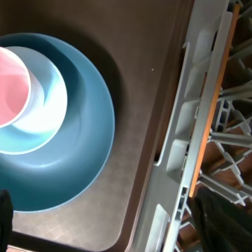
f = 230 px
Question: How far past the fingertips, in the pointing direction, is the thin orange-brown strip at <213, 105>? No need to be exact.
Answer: 0.12 meters

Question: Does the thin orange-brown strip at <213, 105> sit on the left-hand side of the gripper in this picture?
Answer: No

